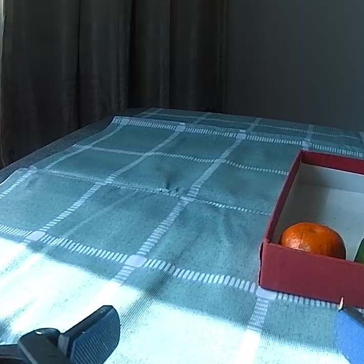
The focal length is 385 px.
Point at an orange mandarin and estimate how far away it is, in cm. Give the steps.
Position in the image: (312, 238)
Opposite edges: (283, 231), (344, 245)
Apparent size = sqrt((344 - 283)^2 + (245 - 231)^2) = 63 px
Actual size: about 4.0 cm
Distance from the camera = focal length * actual size / apparent size = 385 * 4.0 / 63 = 24.4 cm
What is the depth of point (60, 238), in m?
0.27
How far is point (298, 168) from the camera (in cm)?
36.6
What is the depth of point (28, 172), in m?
0.37
